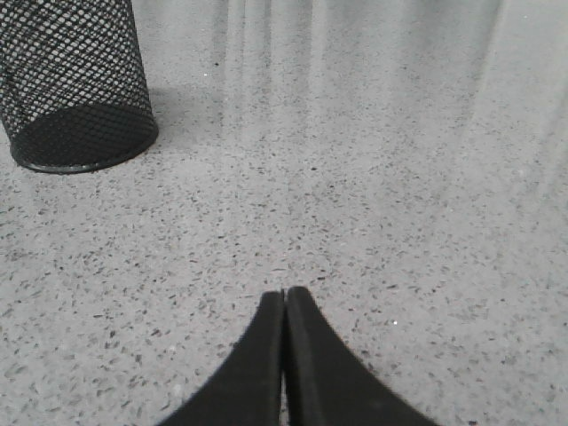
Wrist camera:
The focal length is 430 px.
Query: I'd like the distance from the camera to the bucket located at x=75, y=84. Roughly is fine. Answer in a sentence.
Result: Its depth is about 9 inches.
Query: Could you estimate how far pixel x=197, y=98 is from the camera? Roughly is fine. Tell me briefly.
Result: 12 inches.
Query: Is pixel x=401, y=329 farther from the camera than pixel x=502, y=208, or is it the other way around? Answer in a sentence.
Result: Pixel x=502, y=208, it's more distant.
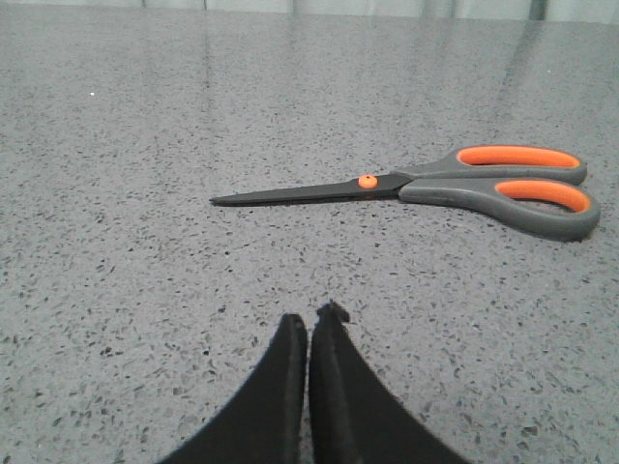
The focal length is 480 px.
Query: I'd like the distance from the camera to pixel x=121, y=146. Roughly is fine. Answer in a sentence.
Result: Its depth is about 11 inches.
Query: Could you estimate how far the scissors located at x=426, y=187 is from the camera? Roughly is fine. Tell me briefly.
Result: 10 inches.
Query: Is pixel x=342, y=354 farther from the camera than pixel x=82, y=341, or is it the other way around? Answer in a sentence.
Result: Pixel x=82, y=341, it's more distant.
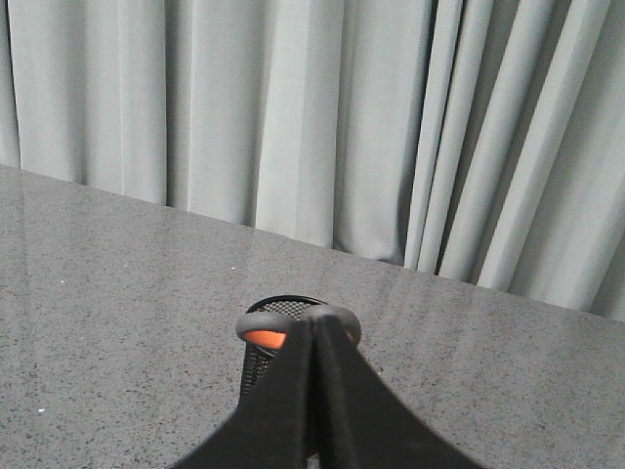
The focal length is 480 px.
Query: I'd like the distance from the camera to the dark-bladed scissors located at x=269, y=331. Roughly is fine. Answer in a sentence.
Result: Its depth is about 11 inches.
Query: Could you estimate how far pixel x=387, y=277 is from the camera? Roughly is fine. Tell me briefly.
Result: 27 inches.
Query: Is pixel x=445, y=435 farther from the camera than pixel x=65, y=66, or is it the other way around? Answer in a sentence.
Result: Pixel x=65, y=66, it's more distant.
